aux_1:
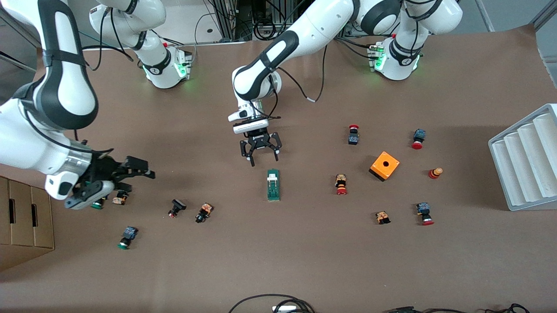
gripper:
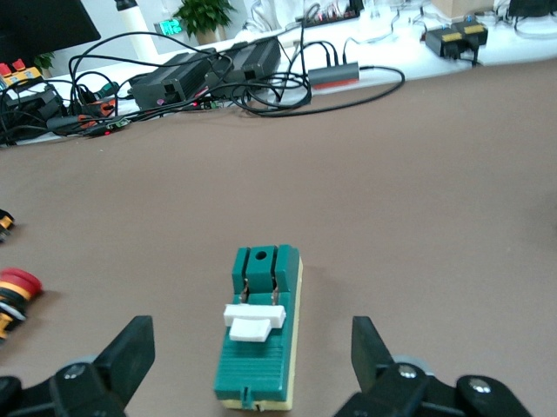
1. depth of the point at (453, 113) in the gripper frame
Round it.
The depth is 0.45 m.
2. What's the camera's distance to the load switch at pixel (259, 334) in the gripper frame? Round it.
The load switch at pixel (259, 334) in the gripper frame sits about 0.20 m away.
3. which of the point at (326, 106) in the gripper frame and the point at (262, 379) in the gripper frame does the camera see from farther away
My answer is the point at (326, 106) in the gripper frame.
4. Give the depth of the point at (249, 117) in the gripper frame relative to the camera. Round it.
Roughly 0.59 m from the viewpoint.
